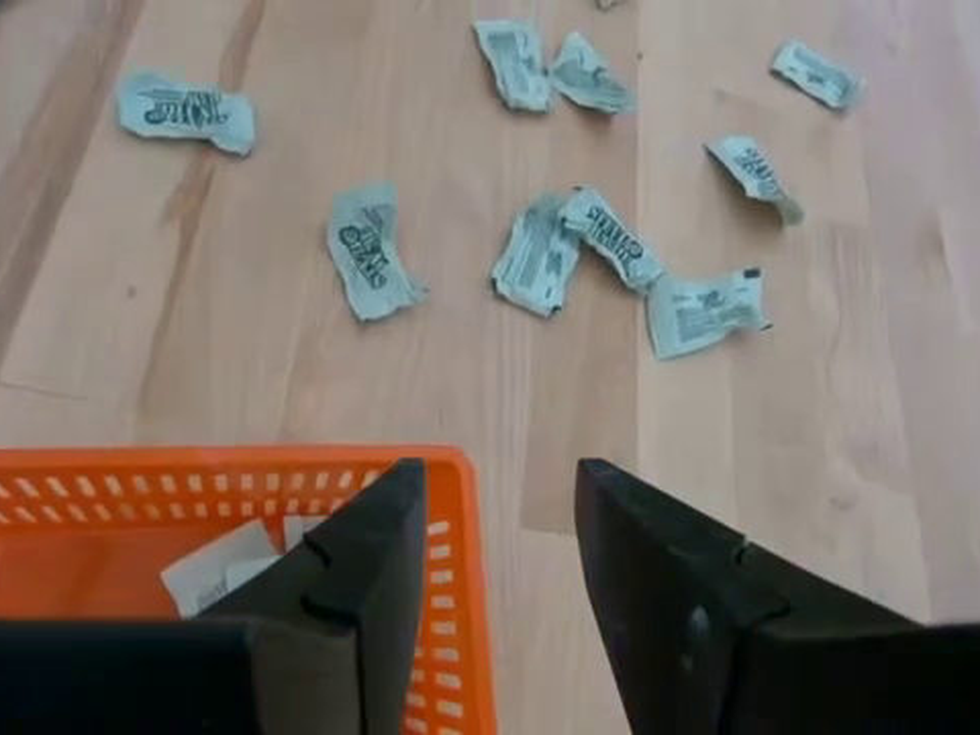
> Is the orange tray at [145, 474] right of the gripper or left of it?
left
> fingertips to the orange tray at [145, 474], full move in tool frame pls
left: 87mm; down: 30mm; forward: 57mm
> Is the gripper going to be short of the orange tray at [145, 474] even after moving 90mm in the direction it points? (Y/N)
N
